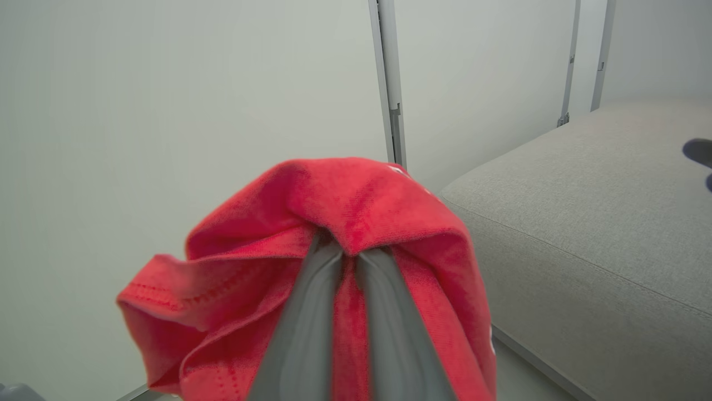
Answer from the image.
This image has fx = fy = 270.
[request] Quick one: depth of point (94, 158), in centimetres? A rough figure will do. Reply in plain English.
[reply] From where the picture was taken, point (94, 158) is about 46 centimeters away.
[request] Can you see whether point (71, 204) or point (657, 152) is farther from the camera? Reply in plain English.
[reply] In this photo, of point (71, 204) and point (657, 152), the more distant one is point (657, 152).
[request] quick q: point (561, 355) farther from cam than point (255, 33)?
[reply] no
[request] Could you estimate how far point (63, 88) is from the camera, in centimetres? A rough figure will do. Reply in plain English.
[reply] Relative to the camera, point (63, 88) sits at a depth of 41 centimeters.
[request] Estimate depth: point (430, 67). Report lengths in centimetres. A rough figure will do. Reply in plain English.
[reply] Along the camera's viewing axis, point (430, 67) is 82 centimeters out.
